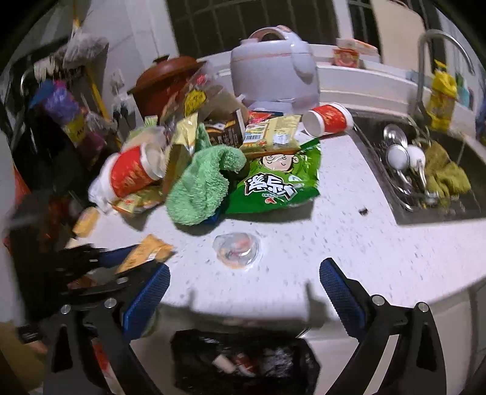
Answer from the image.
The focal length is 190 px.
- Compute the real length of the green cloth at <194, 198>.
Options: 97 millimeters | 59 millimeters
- 97 millimeters
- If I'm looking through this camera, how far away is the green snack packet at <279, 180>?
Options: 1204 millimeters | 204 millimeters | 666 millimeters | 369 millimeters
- 204 millimeters
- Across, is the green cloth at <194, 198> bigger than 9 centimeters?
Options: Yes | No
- No
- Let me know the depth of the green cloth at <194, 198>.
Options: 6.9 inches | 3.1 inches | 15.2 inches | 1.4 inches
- 6.9 inches
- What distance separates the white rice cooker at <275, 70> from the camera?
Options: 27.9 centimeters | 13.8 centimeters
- 27.9 centimeters
